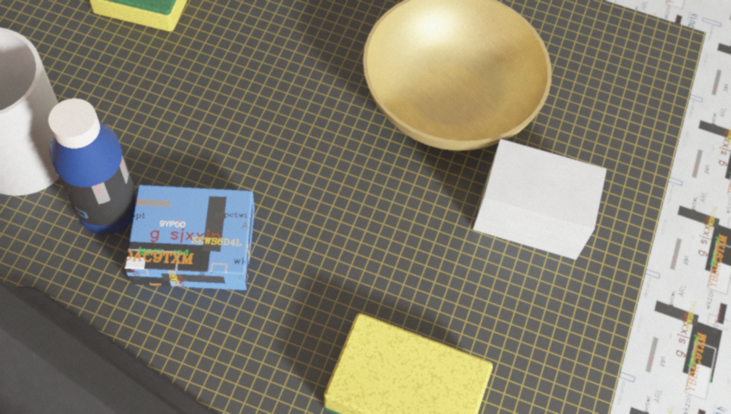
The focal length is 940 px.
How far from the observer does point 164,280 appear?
68.7 cm

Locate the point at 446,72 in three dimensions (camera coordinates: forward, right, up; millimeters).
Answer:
(797, 68, 113)

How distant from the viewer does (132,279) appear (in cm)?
68.6

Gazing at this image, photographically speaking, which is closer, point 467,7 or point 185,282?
point 185,282

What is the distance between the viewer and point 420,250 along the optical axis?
0.722 metres

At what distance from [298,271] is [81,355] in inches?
20.19

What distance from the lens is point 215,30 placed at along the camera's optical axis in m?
0.810

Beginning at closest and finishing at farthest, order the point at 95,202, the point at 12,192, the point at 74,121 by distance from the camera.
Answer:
the point at 74,121
the point at 95,202
the point at 12,192

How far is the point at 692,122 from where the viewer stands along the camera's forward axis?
1.702 metres

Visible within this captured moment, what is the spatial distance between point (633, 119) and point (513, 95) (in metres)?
0.104

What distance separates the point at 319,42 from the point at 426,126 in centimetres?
12.4

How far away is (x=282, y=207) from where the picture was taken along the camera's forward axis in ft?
2.405

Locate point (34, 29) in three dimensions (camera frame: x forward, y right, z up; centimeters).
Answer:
(80.0, -28.1, 15.0)

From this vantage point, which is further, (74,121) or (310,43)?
(310,43)

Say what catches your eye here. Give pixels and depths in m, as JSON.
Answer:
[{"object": "block", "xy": [540, 199], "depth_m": 0.689}, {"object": "box", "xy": [190, 237], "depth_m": 0.683}, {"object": "bowl", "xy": [457, 72], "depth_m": 0.798}, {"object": "sponge", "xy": [402, 373], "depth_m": 0.642}]

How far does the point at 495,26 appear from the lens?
792mm

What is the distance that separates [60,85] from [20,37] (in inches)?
4.35

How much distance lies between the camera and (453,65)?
0.801m
